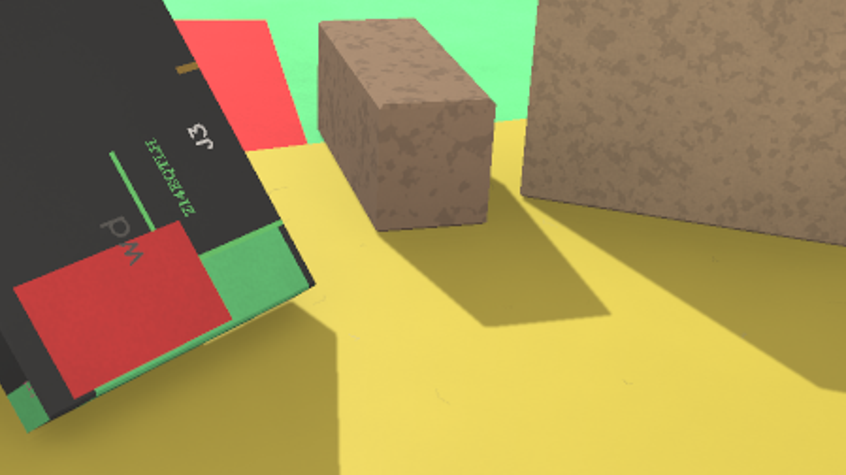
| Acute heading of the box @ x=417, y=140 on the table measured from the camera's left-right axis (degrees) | 74° |
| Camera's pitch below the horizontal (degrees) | 26° |
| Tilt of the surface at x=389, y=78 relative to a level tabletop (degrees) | 0° |
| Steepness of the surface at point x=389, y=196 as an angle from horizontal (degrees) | 90° |
